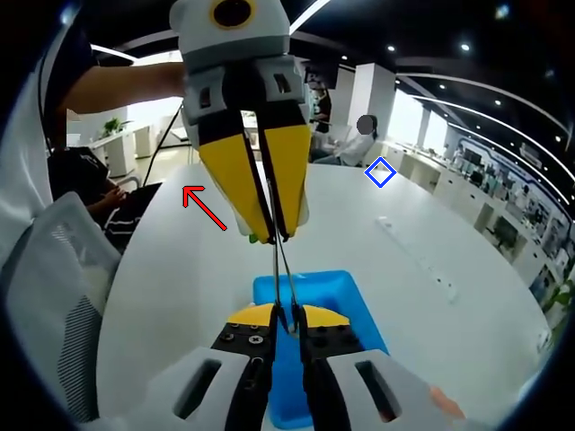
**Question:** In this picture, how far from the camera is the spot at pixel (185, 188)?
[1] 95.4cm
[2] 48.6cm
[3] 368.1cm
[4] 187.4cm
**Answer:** [2]

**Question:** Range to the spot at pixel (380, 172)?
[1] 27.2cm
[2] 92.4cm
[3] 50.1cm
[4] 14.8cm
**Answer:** [2]

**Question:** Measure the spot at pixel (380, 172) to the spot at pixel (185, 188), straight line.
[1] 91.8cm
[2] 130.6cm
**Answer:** [1]

